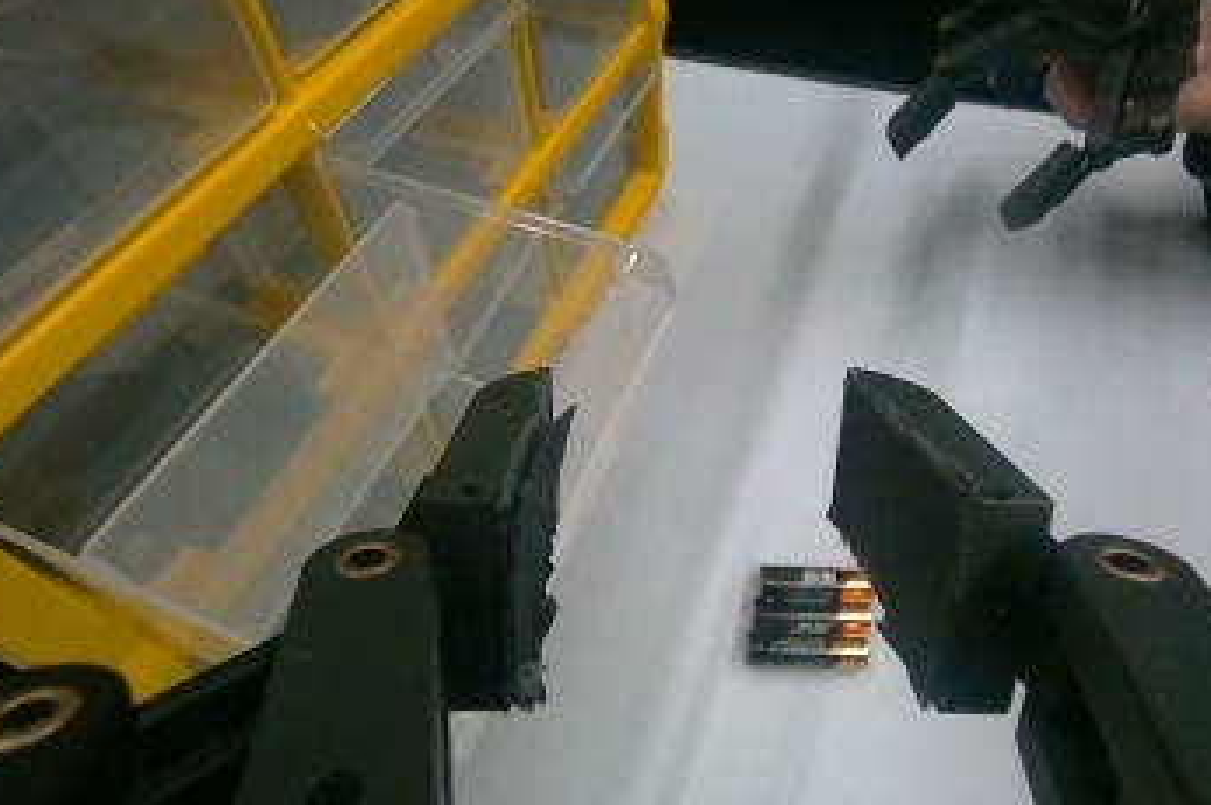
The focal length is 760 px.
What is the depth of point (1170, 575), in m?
0.07
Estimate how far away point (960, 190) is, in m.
0.50
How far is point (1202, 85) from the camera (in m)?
0.36
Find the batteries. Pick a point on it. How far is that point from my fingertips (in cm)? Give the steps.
Where the fingertips would meet: pixel (702, 428), depth ≈ 11.2 cm
Batteries: pixel (810, 614), depth ≈ 31.6 cm
Forward = object depth − fingertip depth = 31.6 − 11.2 = 20.4 cm
Right of the fingertips ≈ 6.5 cm
Down from the fingertips ≈ 9.0 cm
Total distance = √(forward² + right² + down²) = √(20.4² + 6.5² + 9.0²) = 23.2 cm
